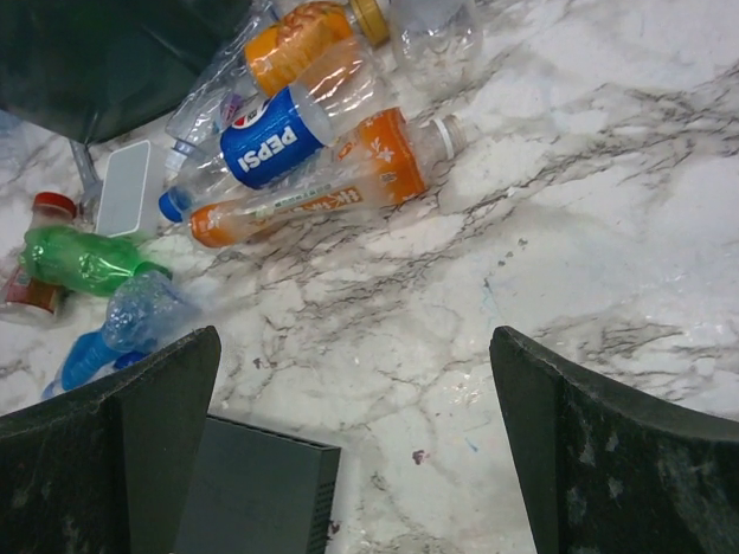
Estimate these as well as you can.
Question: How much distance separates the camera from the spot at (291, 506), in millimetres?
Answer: Estimated at 305 millimetres.

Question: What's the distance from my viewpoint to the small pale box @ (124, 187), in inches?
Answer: Depth: 19.0 inches.

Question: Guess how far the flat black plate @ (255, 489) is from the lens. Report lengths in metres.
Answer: Estimated at 0.321 metres.

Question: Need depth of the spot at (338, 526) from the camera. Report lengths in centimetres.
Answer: The spot at (338, 526) sits about 31.3 centimetres away.

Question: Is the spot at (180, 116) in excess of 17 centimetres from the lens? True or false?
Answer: true

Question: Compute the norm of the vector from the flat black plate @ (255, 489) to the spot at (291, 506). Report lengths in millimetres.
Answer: Estimated: 33 millimetres.

